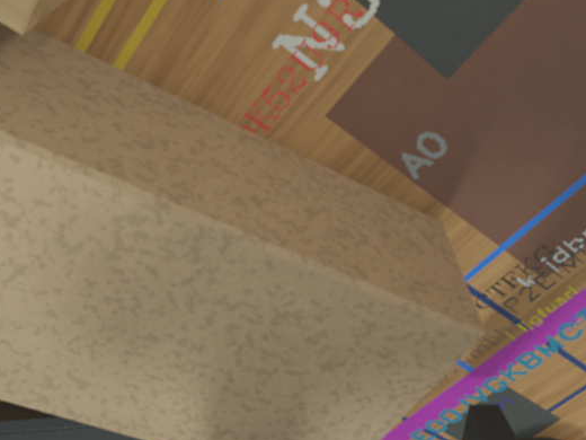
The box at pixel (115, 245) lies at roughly 71 mm from the camera.
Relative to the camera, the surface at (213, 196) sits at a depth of 74 mm.
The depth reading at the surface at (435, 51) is 89 mm.
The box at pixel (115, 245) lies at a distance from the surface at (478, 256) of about 70 mm.
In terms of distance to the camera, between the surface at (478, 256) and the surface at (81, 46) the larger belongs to the surface at (478, 256).
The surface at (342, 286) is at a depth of 75 mm.
